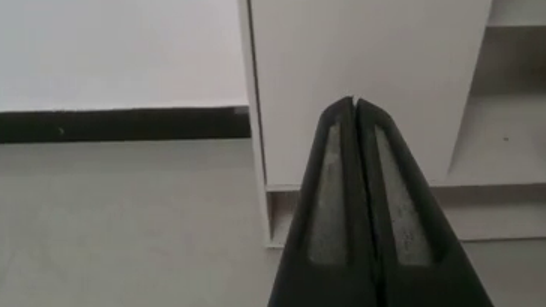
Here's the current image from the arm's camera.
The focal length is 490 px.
Query: What depth would a depth sensor at the camera report for the spot at pixel column 470, row 214?
Result: 69 cm
Query: What's the camera depth reading for the spot at pixel column 272, row 123?
Result: 52 cm
Query: Need depth of the spot at pixel column 17, row 123 from the camera.
Result: 81 cm
